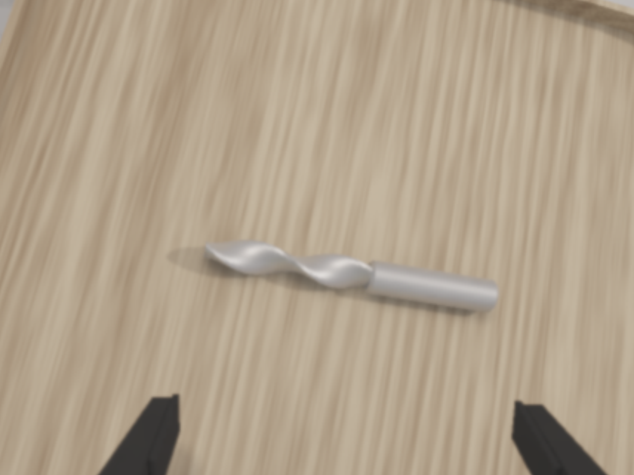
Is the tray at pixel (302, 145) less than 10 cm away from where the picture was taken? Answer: no
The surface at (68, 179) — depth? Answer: 20.1 cm
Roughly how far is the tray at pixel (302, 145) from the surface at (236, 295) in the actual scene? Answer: 4.8 cm
